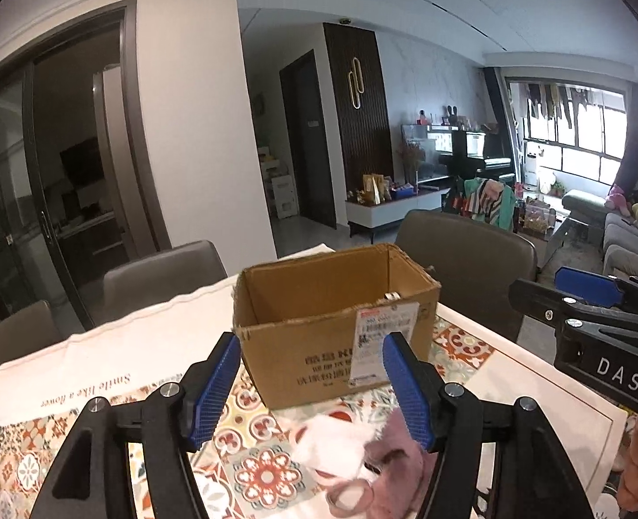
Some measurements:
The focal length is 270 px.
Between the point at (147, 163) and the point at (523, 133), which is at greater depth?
The point at (523, 133).
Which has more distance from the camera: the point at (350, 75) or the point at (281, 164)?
The point at (281, 164).
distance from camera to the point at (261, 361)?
0.275 metres.
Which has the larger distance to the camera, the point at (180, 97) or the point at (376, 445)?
The point at (180, 97).
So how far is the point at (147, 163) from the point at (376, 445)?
1.447 metres.
